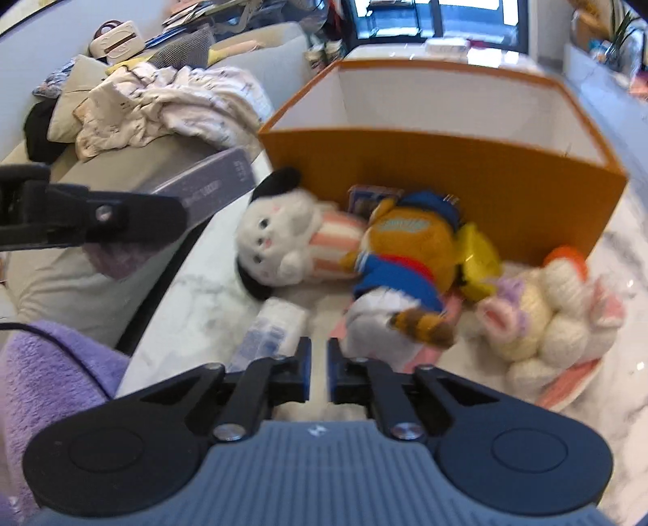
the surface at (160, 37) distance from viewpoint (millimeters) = 1135
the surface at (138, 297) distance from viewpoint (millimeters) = 695
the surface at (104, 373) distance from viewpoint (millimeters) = 255
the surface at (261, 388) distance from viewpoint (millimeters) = 75
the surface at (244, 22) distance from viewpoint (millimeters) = 1376
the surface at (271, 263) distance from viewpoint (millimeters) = 240
